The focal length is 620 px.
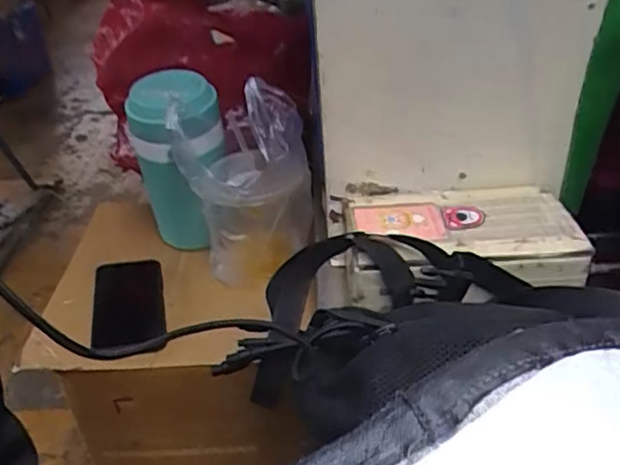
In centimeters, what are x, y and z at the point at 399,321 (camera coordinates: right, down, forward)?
(6.4, 6.4, 44.4)

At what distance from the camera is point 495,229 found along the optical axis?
51.7cm

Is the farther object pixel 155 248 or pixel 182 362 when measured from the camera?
pixel 155 248

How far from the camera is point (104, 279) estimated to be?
77.8cm

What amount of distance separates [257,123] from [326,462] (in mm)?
513

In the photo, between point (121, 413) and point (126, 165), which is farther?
point (126, 165)

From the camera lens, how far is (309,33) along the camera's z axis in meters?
0.762

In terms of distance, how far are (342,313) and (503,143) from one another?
0.193m

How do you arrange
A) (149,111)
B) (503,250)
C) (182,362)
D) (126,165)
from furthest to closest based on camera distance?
1. (126,165)
2. (149,111)
3. (182,362)
4. (503,250)

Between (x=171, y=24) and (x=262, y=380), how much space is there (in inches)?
19.34

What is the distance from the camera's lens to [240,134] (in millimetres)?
697

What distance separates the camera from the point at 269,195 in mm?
668

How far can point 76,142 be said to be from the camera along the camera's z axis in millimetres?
2758

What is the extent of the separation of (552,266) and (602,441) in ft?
1.052

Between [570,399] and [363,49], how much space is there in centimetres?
30.6

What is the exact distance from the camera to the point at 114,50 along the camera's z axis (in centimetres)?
84.5

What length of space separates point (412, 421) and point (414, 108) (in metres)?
0.324

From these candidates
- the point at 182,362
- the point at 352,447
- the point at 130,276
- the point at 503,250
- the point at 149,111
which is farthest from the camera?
the point at 130,276

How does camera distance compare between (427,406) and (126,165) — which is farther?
(126,165)

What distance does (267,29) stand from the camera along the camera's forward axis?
85.7cm

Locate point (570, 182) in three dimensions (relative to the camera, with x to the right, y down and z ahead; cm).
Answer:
(24.6, -4.7, 58.4)

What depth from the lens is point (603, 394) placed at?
0.646 feet

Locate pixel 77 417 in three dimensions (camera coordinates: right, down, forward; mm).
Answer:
(-258, 206, 688)
